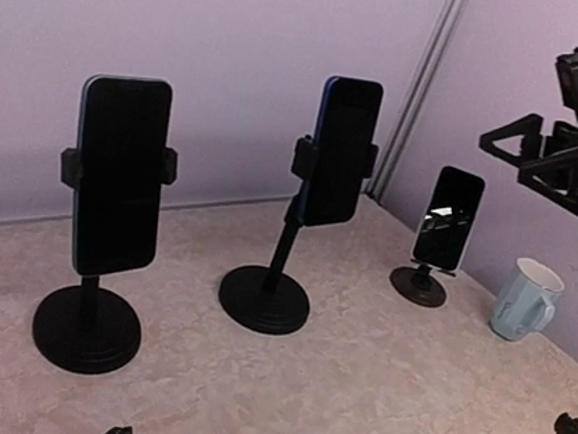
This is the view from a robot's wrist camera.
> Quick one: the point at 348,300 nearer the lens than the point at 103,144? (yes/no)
No.
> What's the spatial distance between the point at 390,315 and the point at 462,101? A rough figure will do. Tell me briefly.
Around 472 mm.
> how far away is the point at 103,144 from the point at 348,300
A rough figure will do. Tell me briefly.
Roughly 426 mm in a straight line.
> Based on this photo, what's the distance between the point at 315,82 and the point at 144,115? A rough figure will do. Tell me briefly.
approx 503 mm
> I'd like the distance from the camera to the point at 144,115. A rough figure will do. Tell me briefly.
The point at 144,115 sits about 336 mm away.
